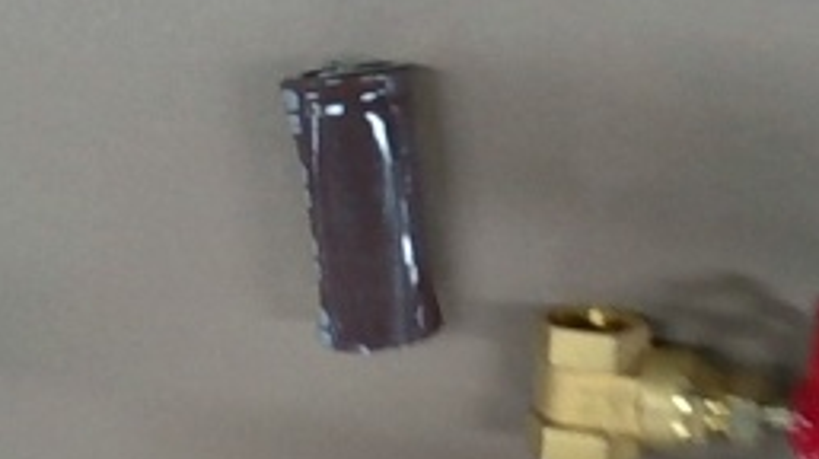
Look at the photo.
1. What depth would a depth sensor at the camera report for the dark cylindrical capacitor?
approximately 272 millimeters
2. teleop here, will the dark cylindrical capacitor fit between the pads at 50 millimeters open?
yes
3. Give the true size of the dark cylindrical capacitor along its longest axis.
approximately 63 millimeters
